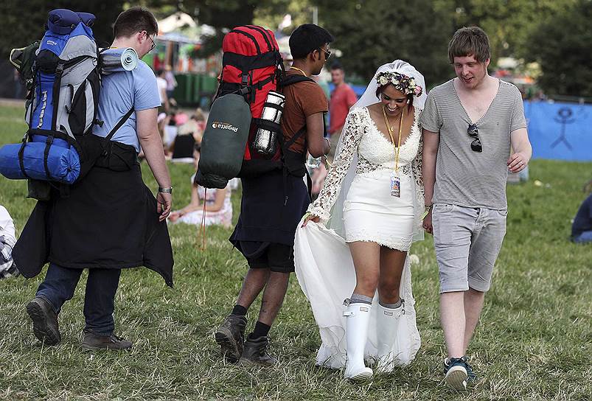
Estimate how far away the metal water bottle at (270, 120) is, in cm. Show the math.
Opposite edges: (276, 91), (263, 156)
True size ≈ 37.6 cm
Size in pixels = sqrt((276 - 263)^2 + (156 - 91)^2) = 66 px
Focal length ≈ 1820 px
Distance from the camera = focal length * true size / size in pixels = 1820 * 37.6 / 66 = 1036.8 cm
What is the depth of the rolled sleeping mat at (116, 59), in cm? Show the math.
Opposite edges: (99, 64), (138, 58)
True size ≈ 22.5 cm
Size in pixels = sqrt((138 - 99)^2 + (64 - 58)^2) = 39 px
Distance from the camera = focal length * true size / size in pixels = 1820 * 22.5 / 39 = 1050.0 cm
